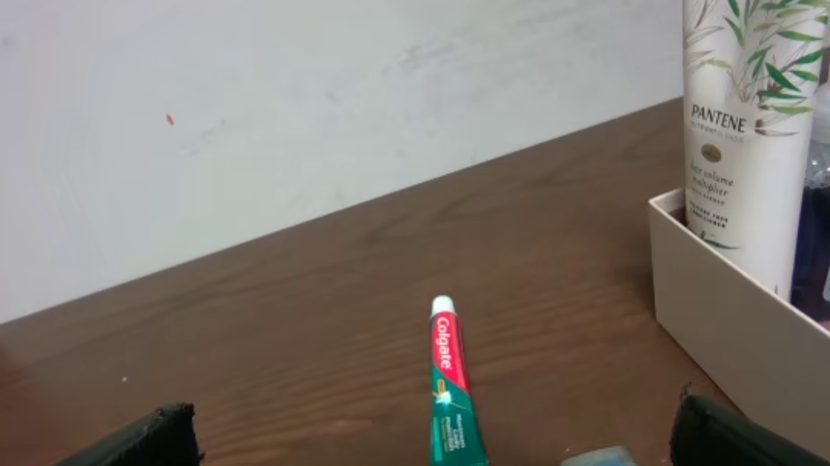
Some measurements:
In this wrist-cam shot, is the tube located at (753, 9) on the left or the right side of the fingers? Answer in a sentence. Relative to my fingers, the tube located at (753, 9) is on my right.
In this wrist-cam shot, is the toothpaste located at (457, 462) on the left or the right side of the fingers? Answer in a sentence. Relative to my fingers, the toothpaste located at (457, 462) is on my right.
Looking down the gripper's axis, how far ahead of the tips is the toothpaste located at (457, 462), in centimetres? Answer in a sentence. Along the tool axis, the toothpaste located at (457, 462) sits beyond the tool tip by 12.4 centimetres.
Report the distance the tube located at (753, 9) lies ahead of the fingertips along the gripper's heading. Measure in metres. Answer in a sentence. Along the tool axis, the tube located at (753, 9) sits beyond the tool tip by 0.145 metres.
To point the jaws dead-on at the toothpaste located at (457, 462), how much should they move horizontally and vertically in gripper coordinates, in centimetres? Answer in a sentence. To center the toothpaste located at (457, 462) on the tool axis, the gripper moves 1.8 centimetres to the right and 15.4 centimetres down.
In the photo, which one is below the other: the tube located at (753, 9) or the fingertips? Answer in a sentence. In the photo, the fingertips are below the tube located at (753, 9).
